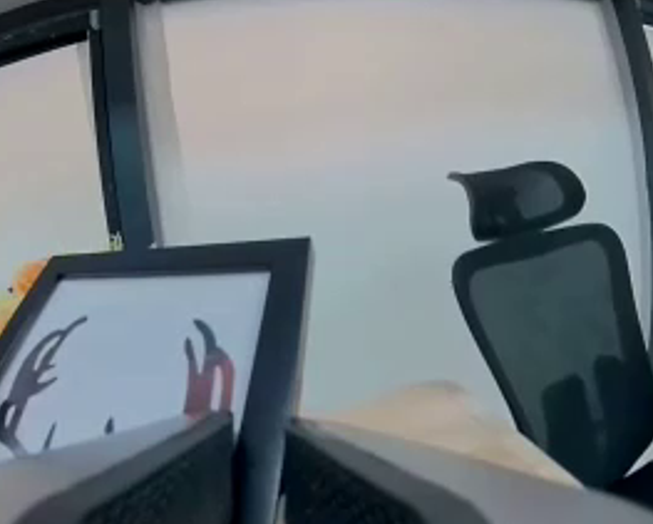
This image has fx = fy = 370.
The photo places the spot at <309, 175> at a depth of 37.2 inches.
Between the spot at <599, 304> and the spot at <222, 3>, the one lying at greater depth is the spot at <222, 3>.
From the spot at <448, 229> to the spot at <222, 3> it is 34.3 inches.
distance from the spot at <75, 393> to the spot at <309, 175> is roughly 34.4 inches
The range from the camera to the spot at <448, 229> is 40.2 inches.
A string stretched from the spot at <599, 304> to the spot at <368, 343> would measure 21.8 inches.
